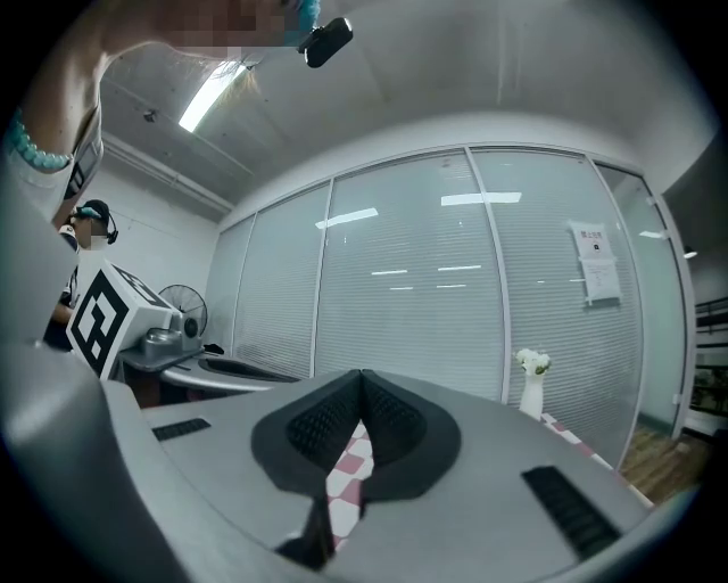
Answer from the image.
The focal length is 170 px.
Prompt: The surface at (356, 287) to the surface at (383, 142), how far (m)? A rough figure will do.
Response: approximately 1.27 m

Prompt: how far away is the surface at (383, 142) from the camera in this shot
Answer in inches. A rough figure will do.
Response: approximately 47 in

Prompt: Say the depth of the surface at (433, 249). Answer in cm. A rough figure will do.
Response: approximately 90 cm

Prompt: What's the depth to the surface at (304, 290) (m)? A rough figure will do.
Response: approximately 1.19 m

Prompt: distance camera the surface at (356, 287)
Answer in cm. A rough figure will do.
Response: approximately 104 cm

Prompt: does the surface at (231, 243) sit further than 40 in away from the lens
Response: yes

